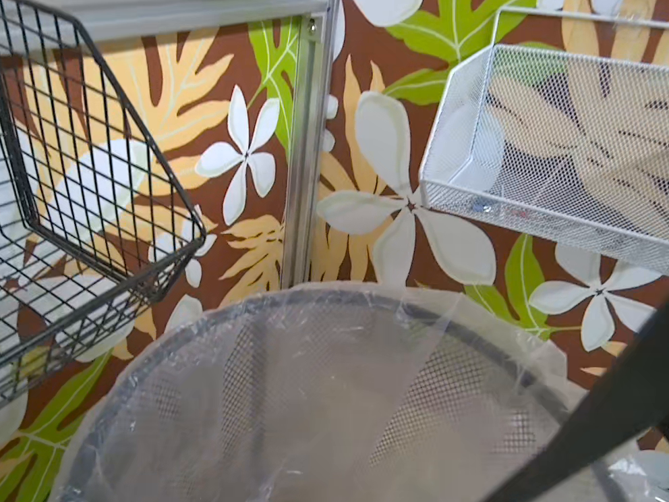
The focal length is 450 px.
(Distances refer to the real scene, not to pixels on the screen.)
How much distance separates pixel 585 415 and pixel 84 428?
0.183 m

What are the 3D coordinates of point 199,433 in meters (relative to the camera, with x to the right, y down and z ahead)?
(-0.080, 0.102, 0.259)

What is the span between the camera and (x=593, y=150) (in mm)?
454

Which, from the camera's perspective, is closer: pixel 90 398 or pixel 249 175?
pixel 90 398

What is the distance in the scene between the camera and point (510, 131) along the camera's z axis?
19.25 inches

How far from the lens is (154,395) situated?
8.43 inches

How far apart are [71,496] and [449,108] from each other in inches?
15.17

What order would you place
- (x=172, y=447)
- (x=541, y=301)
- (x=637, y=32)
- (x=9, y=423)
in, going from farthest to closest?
(x=541, y=301) > (x=637, y=32) > (x=9, y=423) > (x=172, y=447)

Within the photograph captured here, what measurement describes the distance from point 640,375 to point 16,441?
452 mm

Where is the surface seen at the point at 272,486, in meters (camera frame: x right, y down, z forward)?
(-0.045, 0.162, 0.319)

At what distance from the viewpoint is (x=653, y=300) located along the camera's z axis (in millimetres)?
478

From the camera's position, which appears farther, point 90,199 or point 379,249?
point 379,249

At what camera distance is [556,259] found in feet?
1.689

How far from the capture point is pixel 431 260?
60.3cm

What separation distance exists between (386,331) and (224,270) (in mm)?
340

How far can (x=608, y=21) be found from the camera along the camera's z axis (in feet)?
1.356

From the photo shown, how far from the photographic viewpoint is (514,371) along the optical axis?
0.241m
